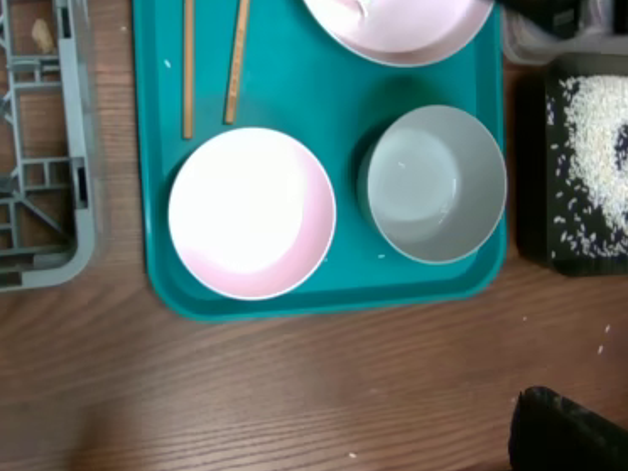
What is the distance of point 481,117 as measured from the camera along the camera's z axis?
0.49m

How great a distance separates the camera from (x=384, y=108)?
18.09 inches

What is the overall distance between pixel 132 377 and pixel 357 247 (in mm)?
205

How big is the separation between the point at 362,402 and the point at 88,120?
31.4cm

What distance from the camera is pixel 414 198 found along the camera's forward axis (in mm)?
469

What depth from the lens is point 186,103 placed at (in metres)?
0.40

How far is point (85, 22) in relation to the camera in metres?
0.34

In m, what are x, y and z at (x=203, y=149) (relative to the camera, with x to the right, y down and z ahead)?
(-0.075, -0.058, 0.365)

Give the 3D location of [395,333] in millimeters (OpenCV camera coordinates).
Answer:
(68, 83, 479)

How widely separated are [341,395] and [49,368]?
23.2 cm

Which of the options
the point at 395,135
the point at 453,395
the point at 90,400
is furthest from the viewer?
the point at 453,395

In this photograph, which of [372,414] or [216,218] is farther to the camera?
[372,414]

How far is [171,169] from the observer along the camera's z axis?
0.40 metres

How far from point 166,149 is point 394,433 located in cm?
30.4

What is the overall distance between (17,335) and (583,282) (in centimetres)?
49.1

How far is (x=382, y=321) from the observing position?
47.4 centimetres

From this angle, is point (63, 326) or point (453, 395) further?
point (453, 395)

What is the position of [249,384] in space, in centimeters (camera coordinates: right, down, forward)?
(-5.3, 11.8, 43.9)

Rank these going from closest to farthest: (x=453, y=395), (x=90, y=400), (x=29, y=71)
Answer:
1. (x=29, y=71)
2. (x=90, y=400)
3. (x=453, y=395)

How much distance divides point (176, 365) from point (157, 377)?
0.02m

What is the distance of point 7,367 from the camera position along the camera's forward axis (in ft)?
1.23

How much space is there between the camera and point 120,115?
39.1cm
